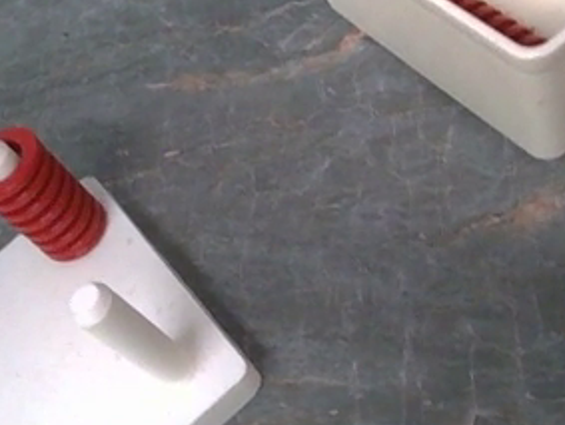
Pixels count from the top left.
**the depth at point x=522, y=164?**
Around 27.9 cm.

**camera to point x=350, y=52 distance pls**
Looks like 32.9 cm.

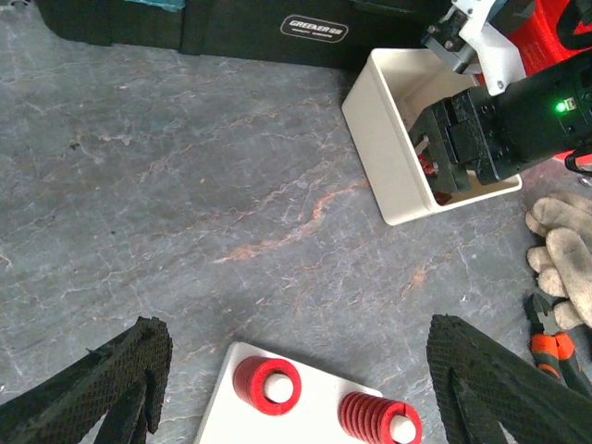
**the depth at point x=256, y=112?**
Around 33.0 cm.

**camera to point x=394, y=426 distance pls**
Looks like 21.3 cm.

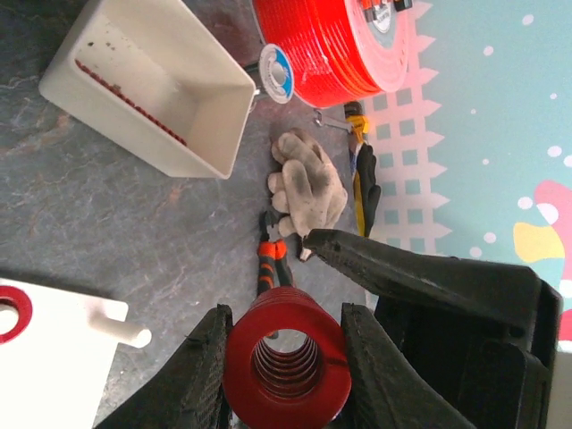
**the depth at point x=356, y=339?**
Around 7.7 cm.

**camera to point x=94, y=382 distance pls**
Looks like 25.7 cm.

